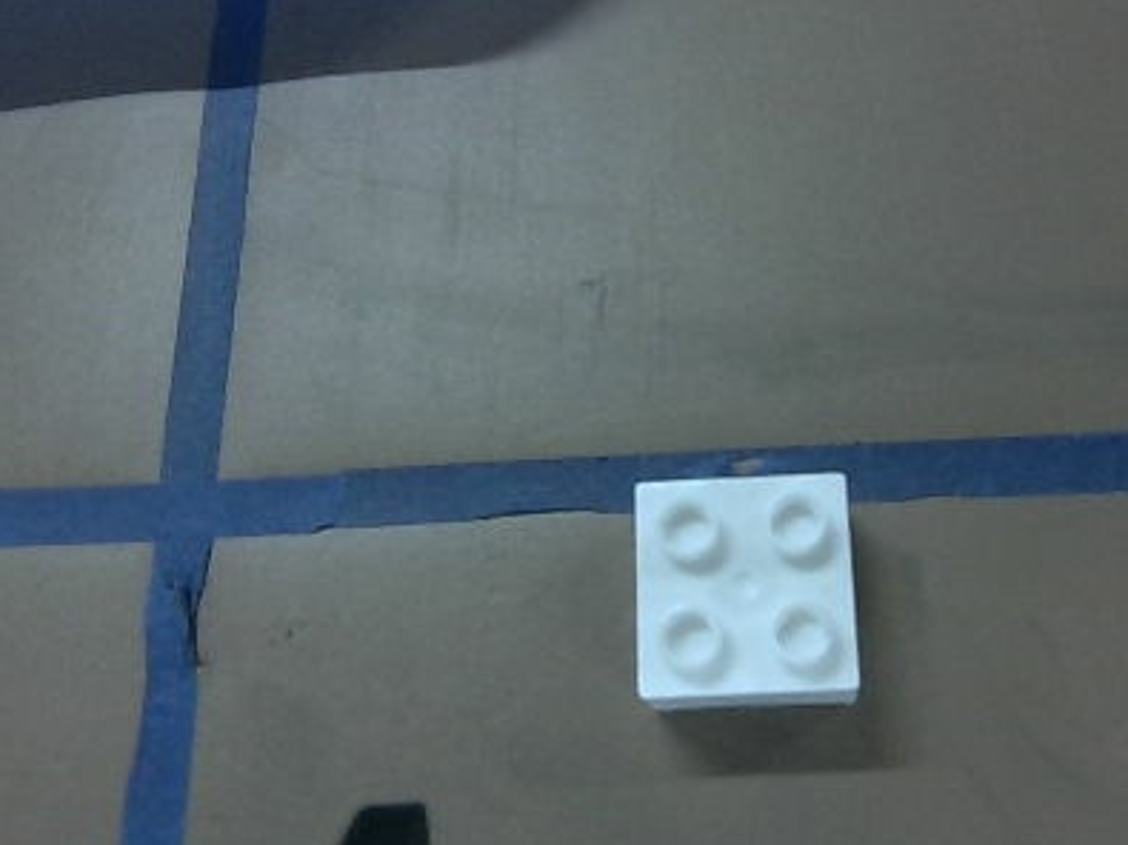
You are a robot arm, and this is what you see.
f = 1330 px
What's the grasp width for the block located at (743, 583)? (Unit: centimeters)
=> 3.2 centimeters.
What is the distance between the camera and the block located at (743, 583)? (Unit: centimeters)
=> 19.7 centimeters.
